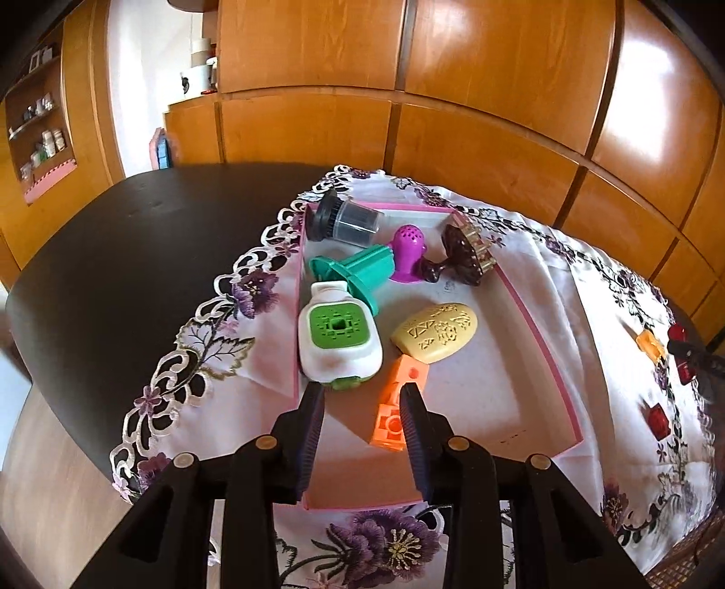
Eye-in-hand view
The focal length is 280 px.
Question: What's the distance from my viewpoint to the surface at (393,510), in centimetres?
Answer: 13.8 centimetres.

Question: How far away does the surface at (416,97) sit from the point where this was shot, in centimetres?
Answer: 37.2 centimetres.

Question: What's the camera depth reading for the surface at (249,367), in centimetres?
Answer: 19.4 centimetres.

